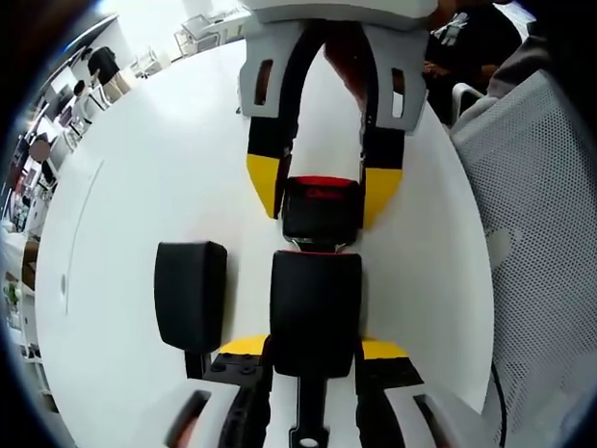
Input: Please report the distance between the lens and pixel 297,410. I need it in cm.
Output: 8.7
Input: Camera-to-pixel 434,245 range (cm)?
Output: 12.8
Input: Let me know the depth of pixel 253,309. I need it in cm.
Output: 12.4
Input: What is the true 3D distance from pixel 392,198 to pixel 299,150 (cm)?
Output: 8.7
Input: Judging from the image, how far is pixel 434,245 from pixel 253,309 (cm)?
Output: 13.9
